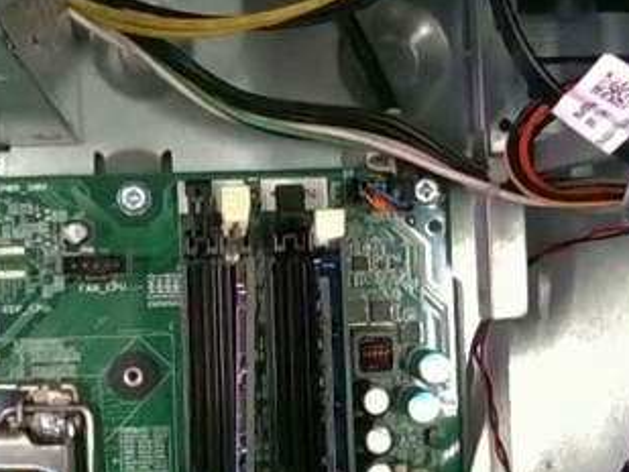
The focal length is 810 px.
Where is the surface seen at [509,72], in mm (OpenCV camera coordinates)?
(50, -43, 221)

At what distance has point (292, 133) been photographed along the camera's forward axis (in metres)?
0.201

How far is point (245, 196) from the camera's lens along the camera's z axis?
18.5 cm

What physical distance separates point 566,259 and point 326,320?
80 mm

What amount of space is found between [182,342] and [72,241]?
0.036m

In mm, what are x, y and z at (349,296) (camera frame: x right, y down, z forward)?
(8, 15, 202)

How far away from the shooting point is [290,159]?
0.210 meters

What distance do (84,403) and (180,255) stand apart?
4.3 cm

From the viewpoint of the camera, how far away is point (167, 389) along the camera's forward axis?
0.639 ft

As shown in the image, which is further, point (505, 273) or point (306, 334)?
point (505, 273)

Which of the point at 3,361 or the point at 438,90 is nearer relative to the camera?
the point at 3,361

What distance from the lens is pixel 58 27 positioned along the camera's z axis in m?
0.164

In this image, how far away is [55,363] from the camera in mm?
189

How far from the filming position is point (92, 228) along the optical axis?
7.54 inches

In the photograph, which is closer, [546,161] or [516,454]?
[546,161]

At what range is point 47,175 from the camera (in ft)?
0.628

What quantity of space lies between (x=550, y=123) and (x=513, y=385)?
7.6cm

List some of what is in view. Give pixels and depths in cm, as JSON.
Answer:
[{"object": "large green circuit board", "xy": [19, 279], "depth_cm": 18.9}]
